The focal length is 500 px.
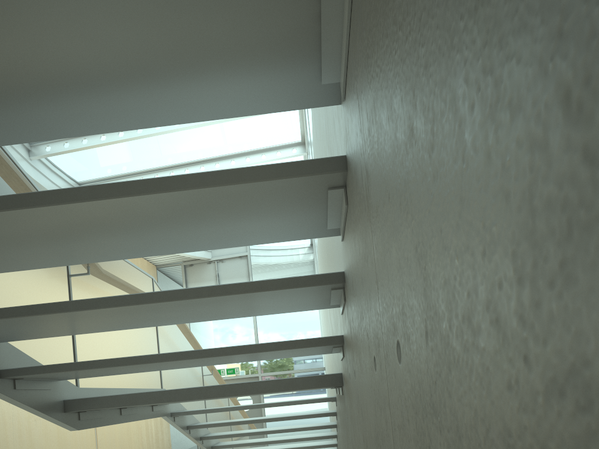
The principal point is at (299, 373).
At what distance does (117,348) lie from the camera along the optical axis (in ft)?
11.6

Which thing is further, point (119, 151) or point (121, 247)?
point (119, 151)

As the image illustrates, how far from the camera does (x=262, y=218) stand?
4.62 feet

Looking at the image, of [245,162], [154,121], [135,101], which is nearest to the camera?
[135,101]

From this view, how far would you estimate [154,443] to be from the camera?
13.2 meters

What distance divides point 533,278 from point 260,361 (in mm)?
14366

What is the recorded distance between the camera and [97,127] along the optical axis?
115 cm

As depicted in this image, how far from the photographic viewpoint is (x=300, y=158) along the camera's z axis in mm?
10145

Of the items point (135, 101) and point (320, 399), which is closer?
point (135, 101)

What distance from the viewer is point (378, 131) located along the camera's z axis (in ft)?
2.16

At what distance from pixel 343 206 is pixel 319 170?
181 millimetres

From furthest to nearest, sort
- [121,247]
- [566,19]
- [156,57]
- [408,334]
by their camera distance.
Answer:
[121,247]
[156,57]
[408,334]
[566,19]

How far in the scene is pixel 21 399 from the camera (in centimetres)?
232

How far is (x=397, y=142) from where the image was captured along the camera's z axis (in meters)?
0.54

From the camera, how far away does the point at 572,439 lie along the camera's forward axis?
215 millimetres

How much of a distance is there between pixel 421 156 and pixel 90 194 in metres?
0.99

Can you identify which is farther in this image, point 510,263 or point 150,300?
point 150,300

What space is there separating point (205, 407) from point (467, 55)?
19.1 feet

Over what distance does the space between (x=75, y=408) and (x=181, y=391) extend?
0.59 metres

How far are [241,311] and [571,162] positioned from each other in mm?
1834

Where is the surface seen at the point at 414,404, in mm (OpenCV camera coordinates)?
(136, 37, 587)

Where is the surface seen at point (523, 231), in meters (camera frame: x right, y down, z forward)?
(0.11, -0.07, 0.24)

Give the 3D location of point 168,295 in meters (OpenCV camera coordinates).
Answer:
(-0.44, -0.26, 1.66)
